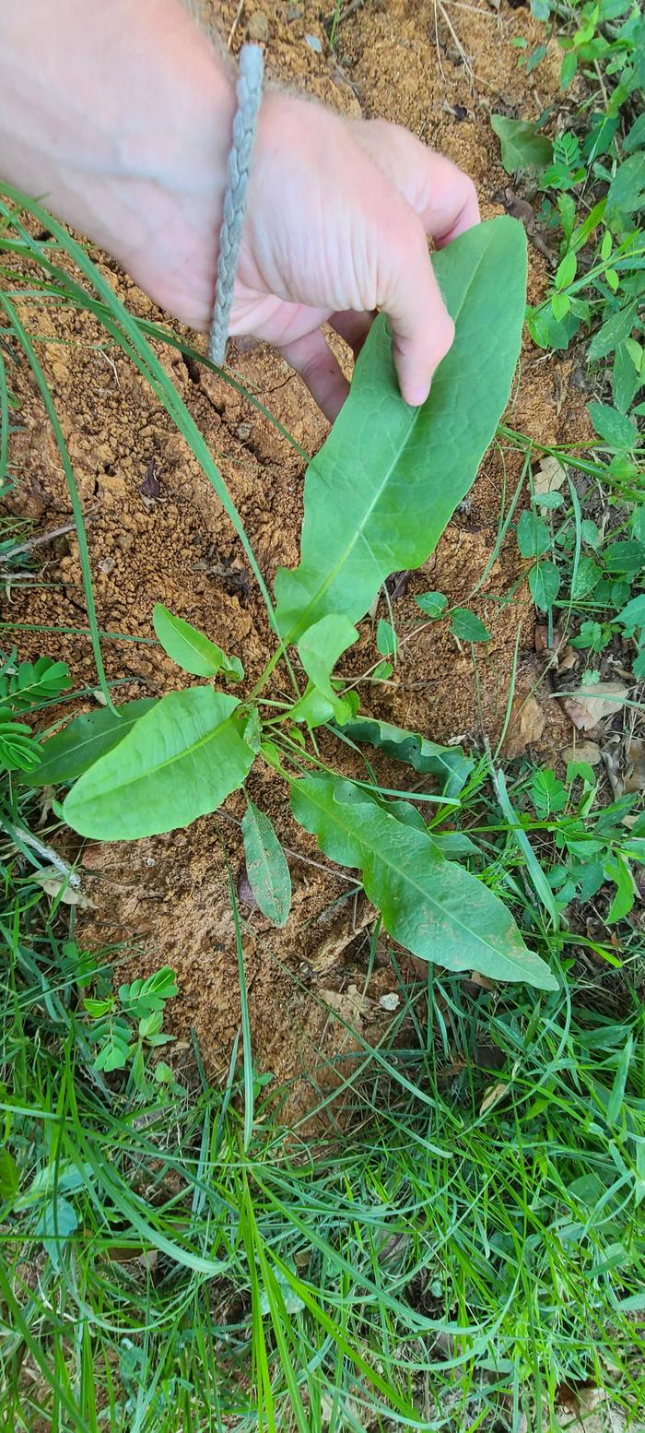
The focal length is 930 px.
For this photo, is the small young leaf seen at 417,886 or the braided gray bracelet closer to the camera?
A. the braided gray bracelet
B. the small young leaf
A
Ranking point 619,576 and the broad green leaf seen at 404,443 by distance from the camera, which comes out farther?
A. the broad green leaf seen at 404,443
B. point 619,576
B
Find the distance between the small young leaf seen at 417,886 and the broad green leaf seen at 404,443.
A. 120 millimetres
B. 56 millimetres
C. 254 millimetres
A
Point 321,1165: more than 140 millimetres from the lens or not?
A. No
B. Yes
B
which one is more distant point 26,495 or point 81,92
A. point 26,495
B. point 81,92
A
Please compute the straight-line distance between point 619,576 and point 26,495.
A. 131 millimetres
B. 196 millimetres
B
